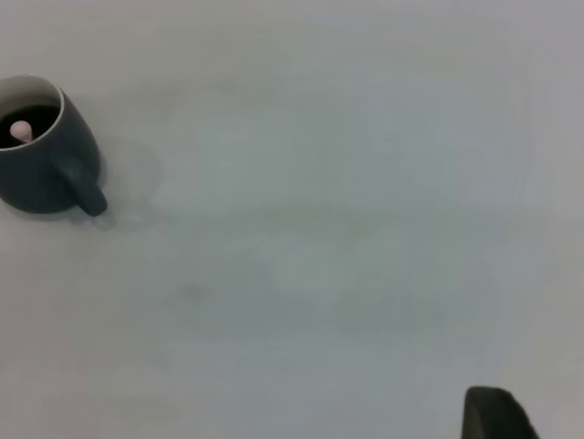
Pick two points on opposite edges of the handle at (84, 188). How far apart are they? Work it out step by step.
Real span ~ 5.6 cm
Opposite edges: (65, 158), (100, 213)
Apparent span = sqrt((100 - 65)**2 + (213 - 158)**2) = 65 px
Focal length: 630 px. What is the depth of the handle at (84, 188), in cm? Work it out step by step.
Depth = focal length * real span / apparent span = 630 * 5.6 / 65 = 54.3 cm
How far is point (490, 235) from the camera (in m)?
0.548
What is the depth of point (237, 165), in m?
0.584
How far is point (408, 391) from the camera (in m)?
0.480
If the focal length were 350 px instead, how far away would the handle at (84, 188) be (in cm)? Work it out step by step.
Depth = focal length * real span / apparent span = 350 * 5.6 / 65 = 30.2 cm
